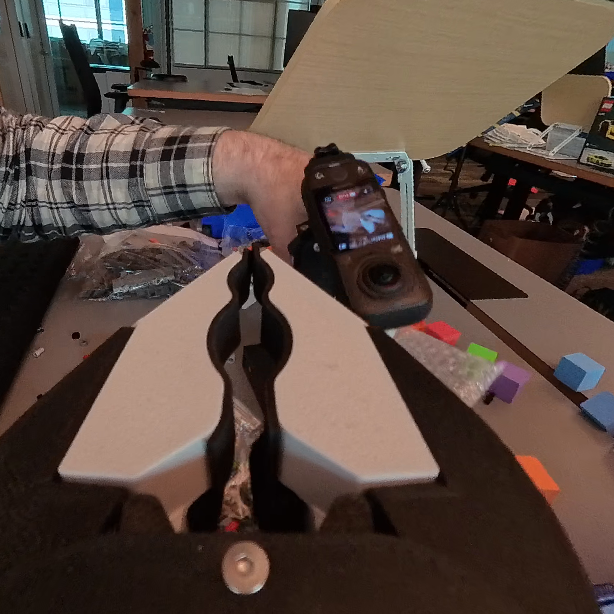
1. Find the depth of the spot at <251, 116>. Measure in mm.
1825 mm
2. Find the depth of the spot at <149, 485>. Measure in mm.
62 mm
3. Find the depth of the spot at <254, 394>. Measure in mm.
356 mm
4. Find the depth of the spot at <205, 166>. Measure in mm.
307 mm
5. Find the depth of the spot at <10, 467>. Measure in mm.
59 mm
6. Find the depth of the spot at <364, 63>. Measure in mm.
333 mm
